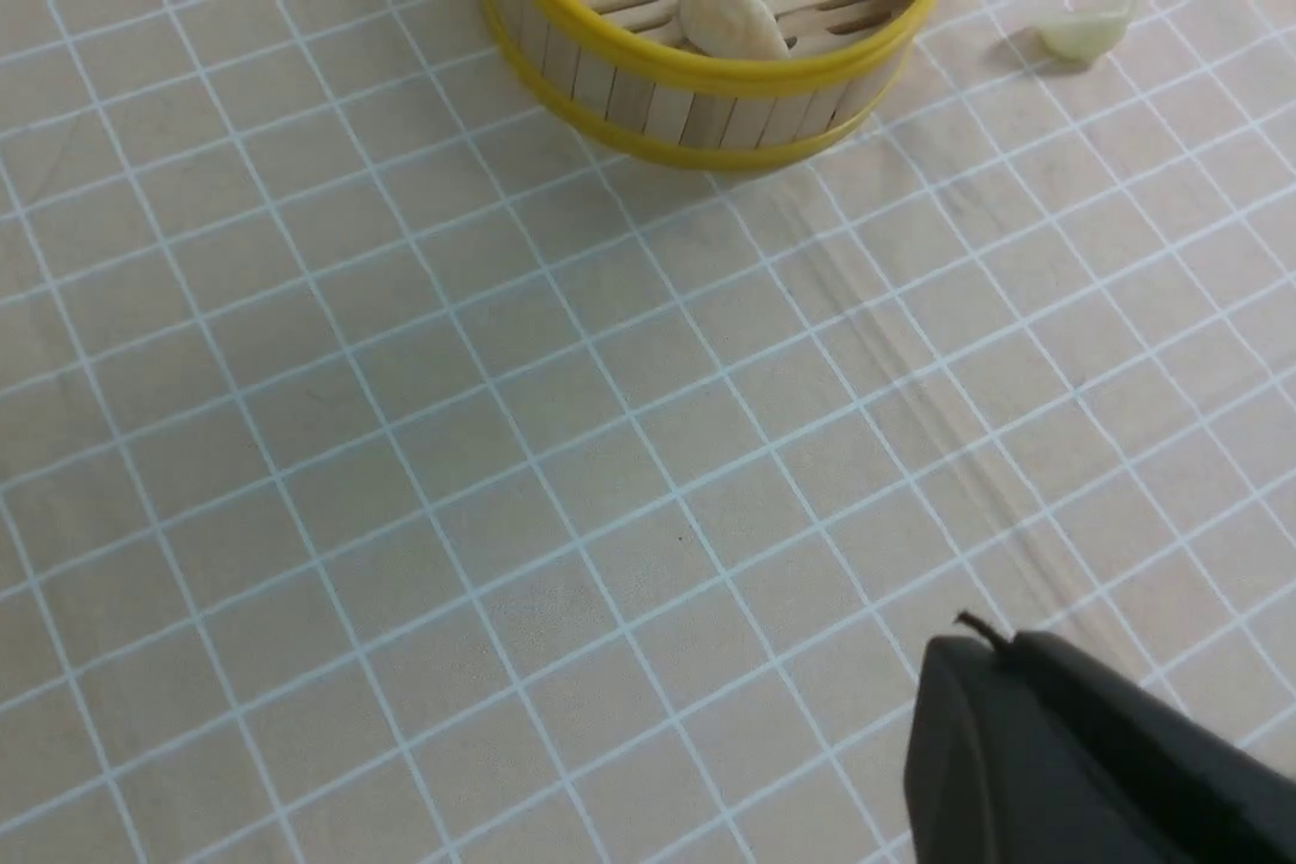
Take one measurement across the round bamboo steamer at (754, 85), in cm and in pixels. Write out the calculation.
Physical size ≈ 17.6 cm
Endpoints: (526, 85), (891, 85)
Size in pixels = 891 − 526 = 365 px
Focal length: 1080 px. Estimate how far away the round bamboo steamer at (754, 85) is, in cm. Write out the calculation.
Distance = focal length × physical size / size in pixels = 1080 × 17.6 / 365 = 52.1 cm
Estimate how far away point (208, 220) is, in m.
0.47
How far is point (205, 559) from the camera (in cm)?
42.2
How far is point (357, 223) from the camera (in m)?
0.48
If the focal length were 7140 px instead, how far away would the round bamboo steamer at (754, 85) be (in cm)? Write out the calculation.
Distance = focal length × physical size / size in pixels = 7140 × 17.6 / 365 = 344.3 cm
